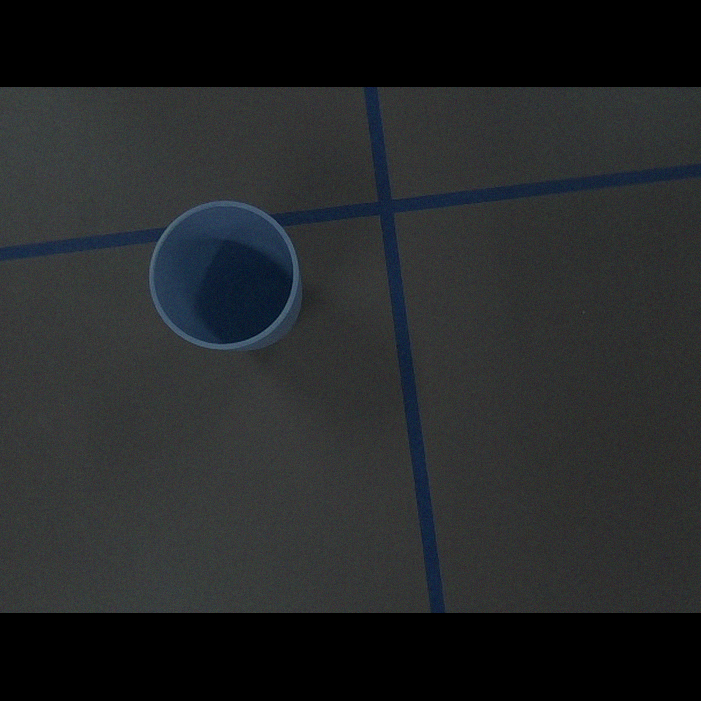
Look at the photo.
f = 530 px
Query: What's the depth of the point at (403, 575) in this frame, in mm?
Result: 378 mm
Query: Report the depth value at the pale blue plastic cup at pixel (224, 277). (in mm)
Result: 369 mm
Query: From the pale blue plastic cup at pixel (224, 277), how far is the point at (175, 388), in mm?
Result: 90 mm
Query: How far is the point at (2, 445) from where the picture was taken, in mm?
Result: 385 mm
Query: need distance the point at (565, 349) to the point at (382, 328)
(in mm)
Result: 134 mm
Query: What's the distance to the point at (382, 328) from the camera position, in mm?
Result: 389 mm
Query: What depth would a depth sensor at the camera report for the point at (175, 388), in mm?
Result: 388 mm
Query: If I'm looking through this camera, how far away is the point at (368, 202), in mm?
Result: 393 mm
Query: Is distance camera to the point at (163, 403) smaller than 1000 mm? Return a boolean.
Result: True
